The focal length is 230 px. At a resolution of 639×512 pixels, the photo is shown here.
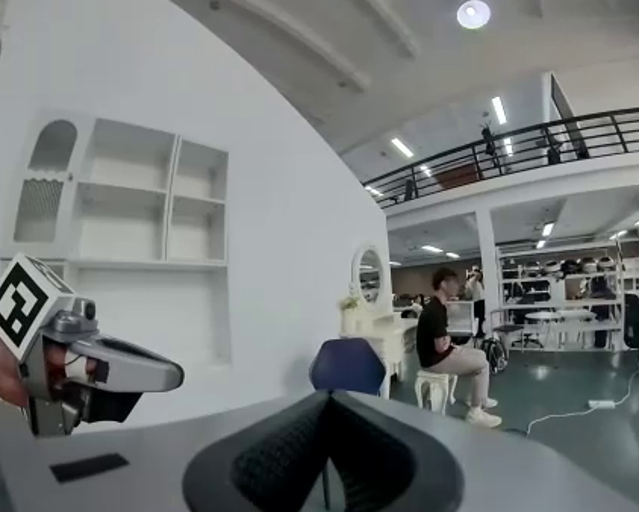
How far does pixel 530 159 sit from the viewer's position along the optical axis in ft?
9.960

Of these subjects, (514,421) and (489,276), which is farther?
(489,276)

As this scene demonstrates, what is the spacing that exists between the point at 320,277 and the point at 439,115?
5132 millimetres

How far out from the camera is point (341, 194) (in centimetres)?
223.0

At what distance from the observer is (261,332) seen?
140.5 centimetres

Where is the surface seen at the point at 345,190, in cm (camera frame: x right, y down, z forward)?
(26.3, -67.1, 228.8)

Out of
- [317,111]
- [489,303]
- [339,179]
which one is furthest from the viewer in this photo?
[317,111]

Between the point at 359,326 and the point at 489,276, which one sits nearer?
the point at 359,326

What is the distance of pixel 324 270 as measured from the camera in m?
1.902

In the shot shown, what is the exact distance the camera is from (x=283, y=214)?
5.511 ft

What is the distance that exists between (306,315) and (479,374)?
56.17 inches

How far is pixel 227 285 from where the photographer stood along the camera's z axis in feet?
3.572

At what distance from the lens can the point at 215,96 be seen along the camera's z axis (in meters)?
1.410

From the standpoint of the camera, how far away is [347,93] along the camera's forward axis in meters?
4.743

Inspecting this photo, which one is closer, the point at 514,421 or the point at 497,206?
the point at 514,421

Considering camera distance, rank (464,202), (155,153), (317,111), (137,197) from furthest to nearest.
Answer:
(317,111) > (464,202) > (155,153) > (137,197)

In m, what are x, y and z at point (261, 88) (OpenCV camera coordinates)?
(-0.500, -1.422, 1.721)

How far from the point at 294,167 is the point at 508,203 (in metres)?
3.534

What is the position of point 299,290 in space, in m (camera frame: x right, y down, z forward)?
(-0.153, 0.251, 1.676)

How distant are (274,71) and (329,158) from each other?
3740mm

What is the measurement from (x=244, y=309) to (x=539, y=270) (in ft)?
13.863

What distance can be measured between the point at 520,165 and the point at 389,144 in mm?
3118

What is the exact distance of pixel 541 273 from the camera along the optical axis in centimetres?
274.9
